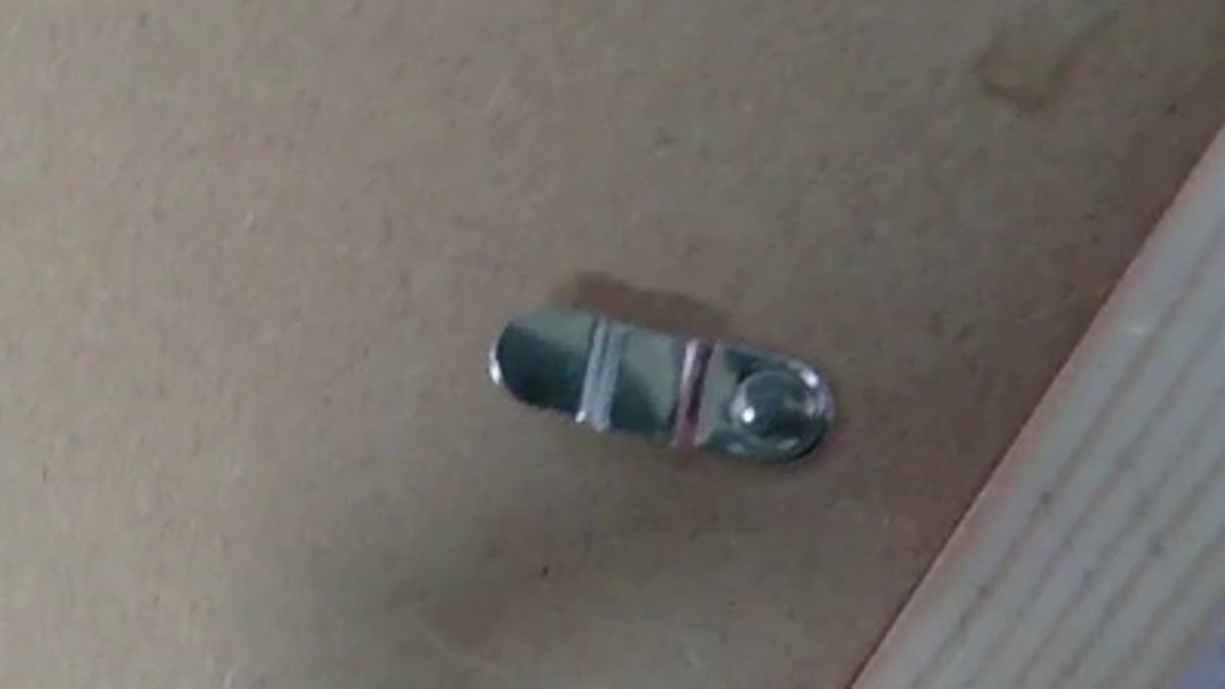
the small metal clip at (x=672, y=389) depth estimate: 3.9 inches.
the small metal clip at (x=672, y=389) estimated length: 1.0 inches.
